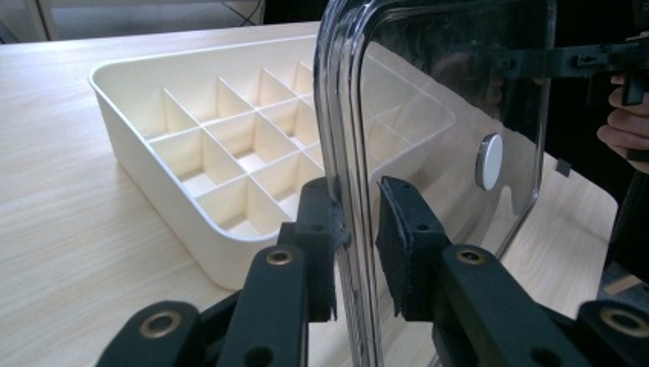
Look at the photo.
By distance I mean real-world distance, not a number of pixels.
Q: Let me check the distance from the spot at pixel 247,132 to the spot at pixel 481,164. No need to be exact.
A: 0.21 m
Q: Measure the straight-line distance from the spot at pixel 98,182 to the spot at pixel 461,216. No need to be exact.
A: 0.28 m
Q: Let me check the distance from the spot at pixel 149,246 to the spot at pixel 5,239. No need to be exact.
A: 0.09 m
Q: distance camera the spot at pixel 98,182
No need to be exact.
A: 0.27 m
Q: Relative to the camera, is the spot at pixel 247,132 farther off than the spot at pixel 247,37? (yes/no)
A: no
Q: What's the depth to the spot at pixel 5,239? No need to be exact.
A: 0.22 m
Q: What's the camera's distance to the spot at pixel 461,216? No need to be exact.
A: 0.22 m
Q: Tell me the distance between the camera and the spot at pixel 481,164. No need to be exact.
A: 0.23 m
